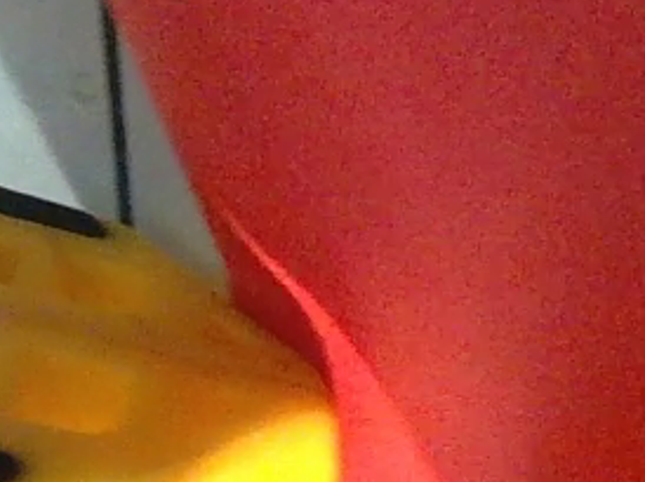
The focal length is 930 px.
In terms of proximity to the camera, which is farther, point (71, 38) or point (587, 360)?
point (71, 38)

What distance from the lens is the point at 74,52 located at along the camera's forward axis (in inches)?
5.34

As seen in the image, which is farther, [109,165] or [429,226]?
[109,165]

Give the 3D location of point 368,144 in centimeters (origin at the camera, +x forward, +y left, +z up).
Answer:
(9.5, -0.5, 1.0)

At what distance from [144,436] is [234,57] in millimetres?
44

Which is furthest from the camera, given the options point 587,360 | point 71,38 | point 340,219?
point 71,38

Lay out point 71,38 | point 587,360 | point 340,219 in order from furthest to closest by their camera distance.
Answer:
point 71,38
point 340,219
point 587,360

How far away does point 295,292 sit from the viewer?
0.110 meters

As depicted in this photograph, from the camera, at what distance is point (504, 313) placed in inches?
3.42

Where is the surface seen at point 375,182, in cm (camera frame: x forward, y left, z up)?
(9.6, -0.6, 0.6)

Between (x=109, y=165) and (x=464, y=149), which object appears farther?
(x=109, y=165)

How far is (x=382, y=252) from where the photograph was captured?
0.320 ft

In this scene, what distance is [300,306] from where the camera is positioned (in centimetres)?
11.0

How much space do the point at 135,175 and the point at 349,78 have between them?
4.6 centimetres

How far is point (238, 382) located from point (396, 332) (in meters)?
0.017

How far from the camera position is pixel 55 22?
0.138 metres

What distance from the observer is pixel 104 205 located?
139mm

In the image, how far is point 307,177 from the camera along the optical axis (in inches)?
4.08

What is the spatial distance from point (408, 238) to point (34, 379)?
0.038 meters

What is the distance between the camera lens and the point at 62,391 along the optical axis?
0.305ft

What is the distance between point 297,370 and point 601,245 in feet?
0.139

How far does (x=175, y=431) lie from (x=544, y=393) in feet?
0.115

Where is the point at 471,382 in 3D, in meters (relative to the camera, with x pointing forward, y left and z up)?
(0.092, -0.015, -0.014)
